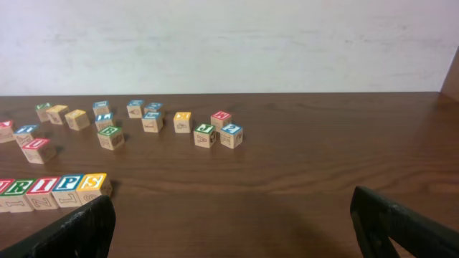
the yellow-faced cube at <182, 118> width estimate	34 millimetres
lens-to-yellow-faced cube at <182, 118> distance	443 millimetres
